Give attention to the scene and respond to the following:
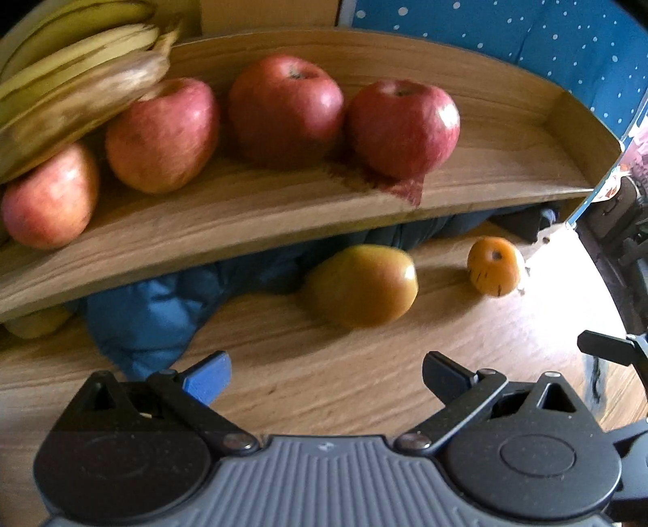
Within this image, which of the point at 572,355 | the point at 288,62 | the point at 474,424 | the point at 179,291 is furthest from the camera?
the point at 572,355

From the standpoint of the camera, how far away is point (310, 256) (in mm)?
178

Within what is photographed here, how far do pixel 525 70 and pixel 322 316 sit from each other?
1.012 feet

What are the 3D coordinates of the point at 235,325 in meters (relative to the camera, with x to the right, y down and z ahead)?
(-0.058, 0.029, 0.184)

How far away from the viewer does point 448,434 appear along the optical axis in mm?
62

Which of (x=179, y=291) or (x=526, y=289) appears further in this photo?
(x=526, y=289)

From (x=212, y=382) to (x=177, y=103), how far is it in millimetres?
124

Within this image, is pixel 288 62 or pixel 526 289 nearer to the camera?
pixel 288 62

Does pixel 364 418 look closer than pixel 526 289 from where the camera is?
Yes

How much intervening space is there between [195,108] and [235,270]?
9.1 cm

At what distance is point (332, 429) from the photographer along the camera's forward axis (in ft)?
0.53

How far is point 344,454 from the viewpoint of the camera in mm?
57

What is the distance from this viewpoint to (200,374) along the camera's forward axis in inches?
3.92

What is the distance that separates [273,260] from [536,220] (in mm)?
254

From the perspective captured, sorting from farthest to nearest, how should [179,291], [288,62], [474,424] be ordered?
1. [179,291]
2. [288,62]
3. [474,424]

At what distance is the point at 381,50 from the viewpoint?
160 millimetres

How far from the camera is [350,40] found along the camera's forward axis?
14.9cm

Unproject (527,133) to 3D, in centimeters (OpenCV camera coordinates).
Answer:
(21.5, -15.6, 23.9)

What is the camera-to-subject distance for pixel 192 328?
17.0cm

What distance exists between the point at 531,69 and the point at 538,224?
0.17 meters

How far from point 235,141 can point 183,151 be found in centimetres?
3.4

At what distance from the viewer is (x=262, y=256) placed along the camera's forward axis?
6.34 inches

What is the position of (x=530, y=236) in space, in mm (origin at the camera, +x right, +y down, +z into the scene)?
(206, -44, 249)
